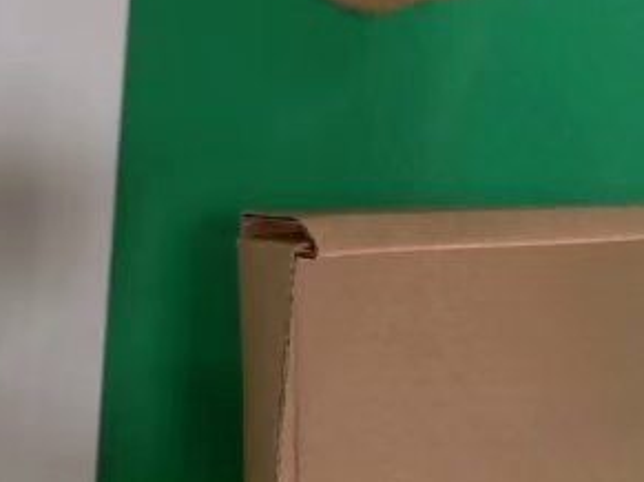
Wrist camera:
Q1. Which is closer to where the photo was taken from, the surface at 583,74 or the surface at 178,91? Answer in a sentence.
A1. Comparing the surface at 583,74 and the surface at 178,91, the smaller distance from the camera belongs to the surface at 178,91.

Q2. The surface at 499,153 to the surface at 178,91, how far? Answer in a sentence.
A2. Taking depth into account, the surface at 499,153 and the surface at 178,91 are 11.6 centimetres apart.

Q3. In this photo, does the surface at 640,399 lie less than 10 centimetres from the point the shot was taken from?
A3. No

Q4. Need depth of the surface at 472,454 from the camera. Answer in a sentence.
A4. In this image, the depth of the surface at 472,454 is roughly 24.0 centimetres.

